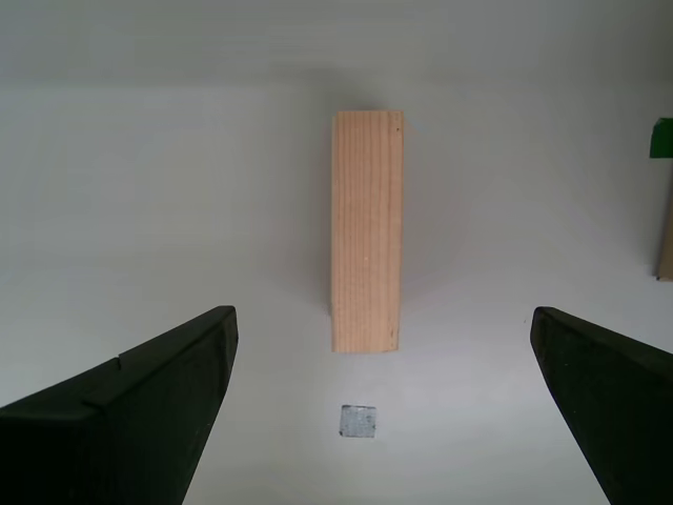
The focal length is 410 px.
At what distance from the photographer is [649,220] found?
10.84 inches

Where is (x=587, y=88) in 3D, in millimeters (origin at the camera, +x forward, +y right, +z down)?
(259, 154, -106)

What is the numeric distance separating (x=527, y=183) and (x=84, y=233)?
0.292m

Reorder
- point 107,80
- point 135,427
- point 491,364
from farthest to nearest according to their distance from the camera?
1. point 491,364
2. point 107,80
3. point 135,427

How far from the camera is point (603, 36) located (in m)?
0.254

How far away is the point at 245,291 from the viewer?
278mm

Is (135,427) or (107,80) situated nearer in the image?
(135,427)

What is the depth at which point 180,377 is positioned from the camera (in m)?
0.077

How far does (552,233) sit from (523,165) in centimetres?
5.0

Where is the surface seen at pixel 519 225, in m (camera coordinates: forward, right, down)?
(0.275, 0.117, -0.020)

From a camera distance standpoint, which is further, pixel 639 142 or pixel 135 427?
pixel 639 142

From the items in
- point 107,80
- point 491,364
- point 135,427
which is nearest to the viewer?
point 135,427

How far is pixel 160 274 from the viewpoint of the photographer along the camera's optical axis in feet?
0.902

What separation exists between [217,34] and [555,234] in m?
0.251

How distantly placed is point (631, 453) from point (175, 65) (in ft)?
0.922

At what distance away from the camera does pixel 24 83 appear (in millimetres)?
252

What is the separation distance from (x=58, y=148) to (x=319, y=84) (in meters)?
0.170

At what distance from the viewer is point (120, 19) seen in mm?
246

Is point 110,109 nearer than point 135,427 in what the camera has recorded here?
No

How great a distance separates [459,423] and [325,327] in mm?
121

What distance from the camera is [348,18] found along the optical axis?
0.248 m

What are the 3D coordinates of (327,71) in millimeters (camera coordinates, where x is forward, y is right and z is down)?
(254, -10, -114)

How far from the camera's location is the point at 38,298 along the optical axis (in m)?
0.276
